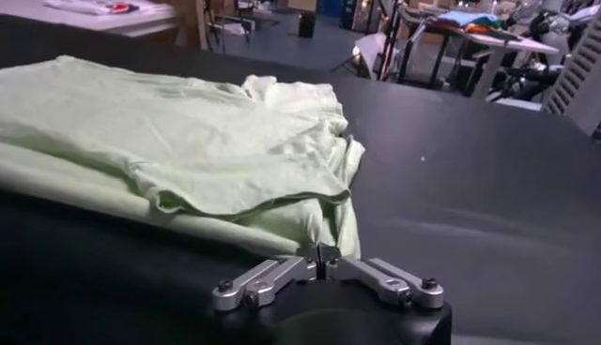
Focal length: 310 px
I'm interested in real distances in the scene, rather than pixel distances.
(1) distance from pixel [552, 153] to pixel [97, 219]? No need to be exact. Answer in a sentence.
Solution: I'd say 59 centimeters.
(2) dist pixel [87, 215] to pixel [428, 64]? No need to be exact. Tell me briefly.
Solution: Around 428 centimeters, point to point.
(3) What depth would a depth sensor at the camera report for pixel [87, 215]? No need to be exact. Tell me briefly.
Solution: Estimated at 26 centimeters.
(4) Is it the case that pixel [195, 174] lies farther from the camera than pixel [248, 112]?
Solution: nope
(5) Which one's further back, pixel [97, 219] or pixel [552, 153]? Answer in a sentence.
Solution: Pixel [552, 153] is the more distant one.
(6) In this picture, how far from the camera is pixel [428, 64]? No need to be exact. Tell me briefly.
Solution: About 387 centimeters.
